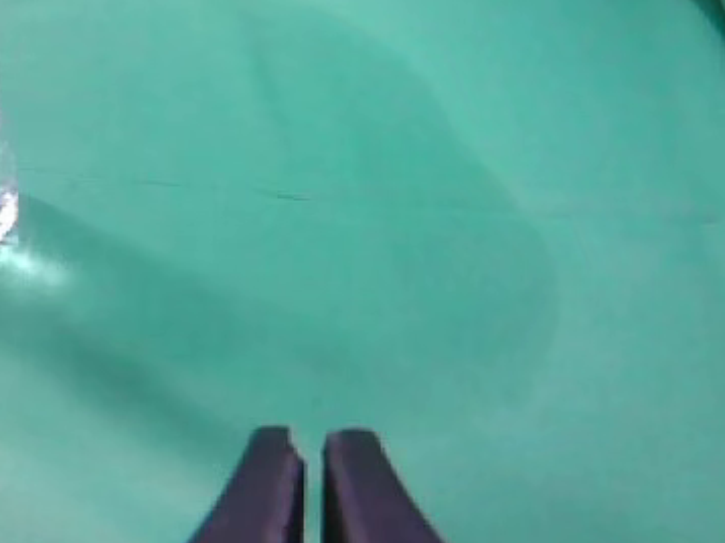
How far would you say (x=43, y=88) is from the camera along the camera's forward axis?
436mm

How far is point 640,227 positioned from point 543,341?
0.08 meters

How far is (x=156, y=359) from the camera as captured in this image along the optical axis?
12.45 inches

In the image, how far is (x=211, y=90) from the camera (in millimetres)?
442

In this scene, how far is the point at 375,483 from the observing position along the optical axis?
0.10m

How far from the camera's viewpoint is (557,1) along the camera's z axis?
527 millimetres

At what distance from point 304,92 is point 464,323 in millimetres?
158

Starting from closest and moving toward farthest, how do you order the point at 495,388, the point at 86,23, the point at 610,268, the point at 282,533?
the point at 282,533 < the point at 495,388 < the point at 610,268 < the point at 86,23

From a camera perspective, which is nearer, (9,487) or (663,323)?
(9,487)

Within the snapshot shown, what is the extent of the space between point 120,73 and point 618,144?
224 millimetres

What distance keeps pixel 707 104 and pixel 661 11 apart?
92mm

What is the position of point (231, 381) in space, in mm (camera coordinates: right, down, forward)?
(-41, 34, 311)

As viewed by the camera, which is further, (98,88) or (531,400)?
(98,88)

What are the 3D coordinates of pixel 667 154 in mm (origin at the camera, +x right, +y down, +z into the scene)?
(126, -49, 419)

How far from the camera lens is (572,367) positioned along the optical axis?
0.32 meters

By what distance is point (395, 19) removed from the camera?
50.2 cm

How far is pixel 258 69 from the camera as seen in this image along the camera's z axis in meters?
0.46

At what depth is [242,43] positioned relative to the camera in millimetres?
476

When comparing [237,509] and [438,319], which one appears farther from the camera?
[438,319]

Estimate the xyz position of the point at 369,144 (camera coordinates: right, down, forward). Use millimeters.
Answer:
(3, -53, 415)

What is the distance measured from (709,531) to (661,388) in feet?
0.17

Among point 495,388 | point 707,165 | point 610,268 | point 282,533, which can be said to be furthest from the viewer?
point 707,165

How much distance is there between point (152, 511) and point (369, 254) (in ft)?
0.42
